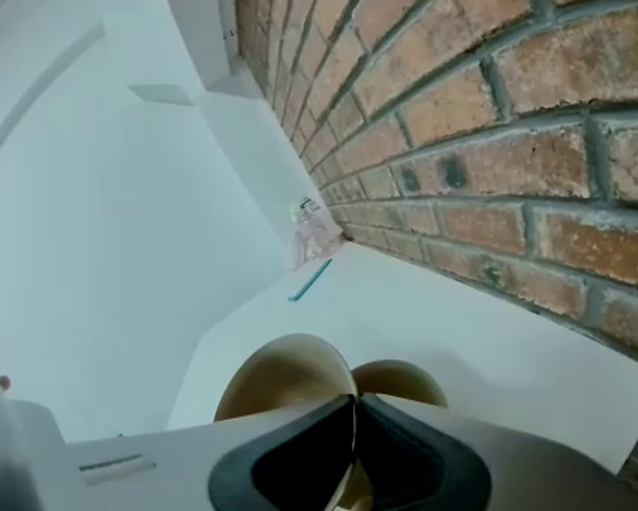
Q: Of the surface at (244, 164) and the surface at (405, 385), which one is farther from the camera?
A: Between the surface at (405, 385) and the surface at (244, 164), the greater distance from the camera belongs to the surface at (244, 164).
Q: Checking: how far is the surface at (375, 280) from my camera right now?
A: From the lens, the surface at (375, 280) is about 16.1 in away.
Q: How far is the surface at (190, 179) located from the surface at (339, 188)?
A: The surface at (190, 179) and the surface at (339, 188) sit about 23.8 in from each other.
